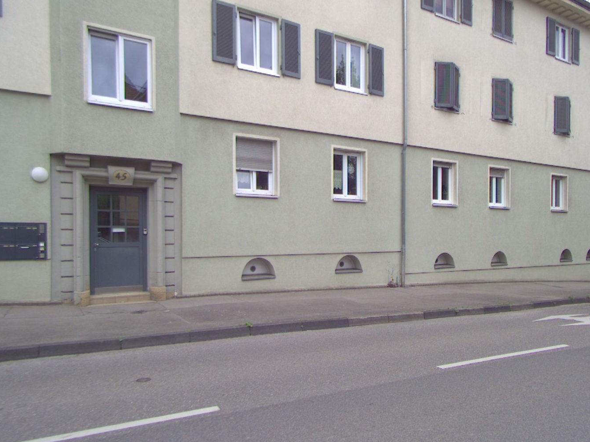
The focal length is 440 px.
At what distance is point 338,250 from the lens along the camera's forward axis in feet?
40.4

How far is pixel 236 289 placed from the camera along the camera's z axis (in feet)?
35.4

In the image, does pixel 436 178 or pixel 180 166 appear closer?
pixel 180 166

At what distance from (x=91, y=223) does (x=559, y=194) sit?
1760cm

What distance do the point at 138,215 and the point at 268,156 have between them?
3488mm

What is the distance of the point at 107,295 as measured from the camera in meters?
9.44

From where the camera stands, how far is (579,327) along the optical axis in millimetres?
7983

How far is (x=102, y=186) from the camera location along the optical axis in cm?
970

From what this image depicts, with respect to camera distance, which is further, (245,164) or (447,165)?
(447,165)

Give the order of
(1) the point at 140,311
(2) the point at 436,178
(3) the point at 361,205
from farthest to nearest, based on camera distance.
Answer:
(2) the point at 436,178, (3) the point at 361,205, (1) the point at 140,311

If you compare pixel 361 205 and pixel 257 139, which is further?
pixel 361 205

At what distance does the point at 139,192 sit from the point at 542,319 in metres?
9.20

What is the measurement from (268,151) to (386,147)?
3862 mm

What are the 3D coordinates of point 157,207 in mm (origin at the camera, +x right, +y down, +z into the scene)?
(-3047, -274, 9820)

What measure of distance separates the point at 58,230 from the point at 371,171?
8175 mm

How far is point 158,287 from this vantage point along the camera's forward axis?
9.77m

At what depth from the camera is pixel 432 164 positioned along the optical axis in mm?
15770

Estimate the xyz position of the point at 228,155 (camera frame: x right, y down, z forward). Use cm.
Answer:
(-161, -152, 1072)

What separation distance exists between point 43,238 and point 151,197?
222 cm

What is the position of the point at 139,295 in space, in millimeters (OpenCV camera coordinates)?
(-3434, 1583, 9749)

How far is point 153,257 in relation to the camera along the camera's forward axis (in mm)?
9813

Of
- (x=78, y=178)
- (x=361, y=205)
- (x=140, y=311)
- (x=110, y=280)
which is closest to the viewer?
(x=140, y=311)

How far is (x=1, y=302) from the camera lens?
333 inches
